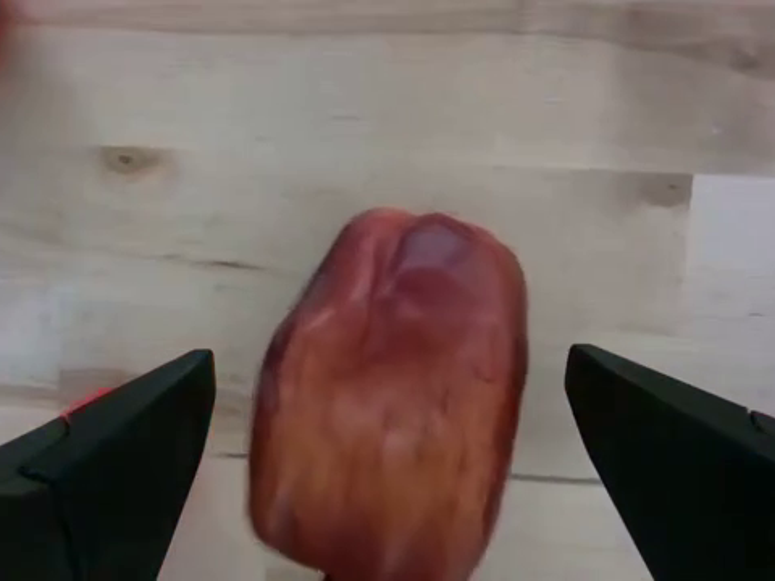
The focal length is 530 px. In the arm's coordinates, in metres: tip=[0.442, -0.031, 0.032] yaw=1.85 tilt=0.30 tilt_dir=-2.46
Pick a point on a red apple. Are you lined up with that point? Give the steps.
Red apple: pixel (391, 396)
Where the gripper would land: (404, 377)
Gap right in the image ≈ -0.002 m
Gap up in the image ≈ 0.000 m
Image right, in the arm's axes = (cos(yaw), sin(yaw)) = (cos(1.85), sin(1.85)) = (-0.276, 0.961)
Image up, in the arm's axes = (-sin(yaw), cos(yaw)) = (-0.961, -0.276)
Move = gap right * image right + gap up * image up = -0.002 * (-0.276, 0.961) + 0.000 * (-0.961, -0.276) = (0.001, -0.002) m
Goal = tip + move = (0.442, -0.031) + (0.001, -0.002) = (0.443, -0.033) m
Length of the move = sqrt(0.001^2 + (-0.002)^2) = 0.002 m
Lined up (within 0.02 m)? 0.002 < 0.02, so yes
